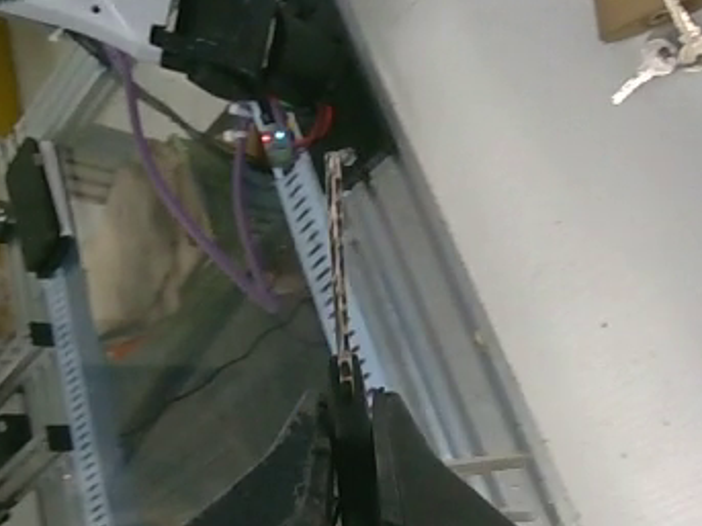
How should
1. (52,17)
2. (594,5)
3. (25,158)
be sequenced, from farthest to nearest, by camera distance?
(25,158), (52,17), (594,5)

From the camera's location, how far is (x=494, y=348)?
19.07 inches

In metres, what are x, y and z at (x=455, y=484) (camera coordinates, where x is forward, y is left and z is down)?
(0.095, -0.013, 0.027)

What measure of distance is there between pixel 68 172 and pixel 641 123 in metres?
0.695

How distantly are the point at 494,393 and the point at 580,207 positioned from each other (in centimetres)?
12.2

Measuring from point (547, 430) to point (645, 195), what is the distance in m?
0.142

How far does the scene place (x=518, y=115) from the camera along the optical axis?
496mm

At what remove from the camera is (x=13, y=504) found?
34.77 inches

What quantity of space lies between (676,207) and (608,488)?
0.154 metres

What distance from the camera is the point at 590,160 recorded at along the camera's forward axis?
0.458 metres

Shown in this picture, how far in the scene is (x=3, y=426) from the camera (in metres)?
0.938

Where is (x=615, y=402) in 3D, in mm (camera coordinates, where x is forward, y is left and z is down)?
(424, -143, 75)

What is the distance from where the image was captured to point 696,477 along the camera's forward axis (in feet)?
1.275

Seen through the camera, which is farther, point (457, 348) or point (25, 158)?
point (25, 158)

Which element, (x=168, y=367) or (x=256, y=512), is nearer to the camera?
(x=256, y=512)

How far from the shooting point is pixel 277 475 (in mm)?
97

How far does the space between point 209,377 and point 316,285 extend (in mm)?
196

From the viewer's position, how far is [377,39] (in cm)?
59.2

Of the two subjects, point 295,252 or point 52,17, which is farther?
point 295,252

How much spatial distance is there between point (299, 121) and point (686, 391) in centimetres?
35.6

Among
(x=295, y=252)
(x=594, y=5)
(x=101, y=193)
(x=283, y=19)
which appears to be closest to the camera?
(x=594, y=5)

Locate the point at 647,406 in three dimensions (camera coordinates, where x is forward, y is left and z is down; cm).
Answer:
(41.1, -15.6, 7.5)

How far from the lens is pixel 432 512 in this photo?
3.38 inches
